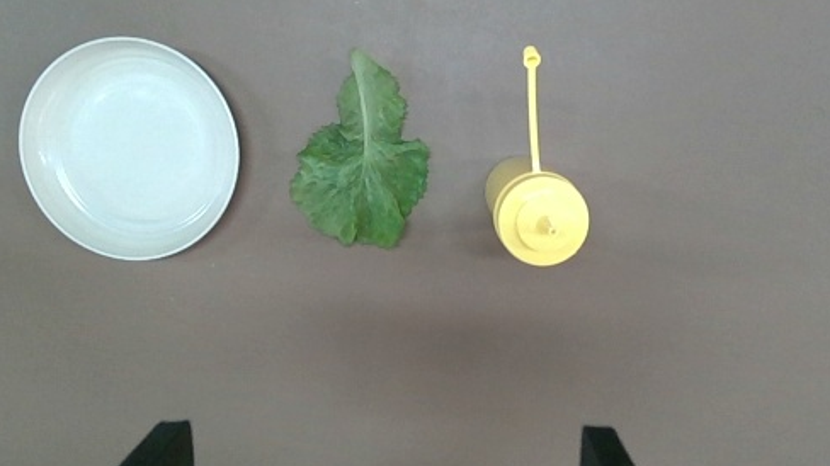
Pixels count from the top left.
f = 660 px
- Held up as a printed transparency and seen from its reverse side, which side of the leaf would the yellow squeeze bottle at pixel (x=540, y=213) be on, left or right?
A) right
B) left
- B
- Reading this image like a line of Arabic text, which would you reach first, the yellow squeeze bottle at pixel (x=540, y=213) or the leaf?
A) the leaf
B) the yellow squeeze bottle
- B
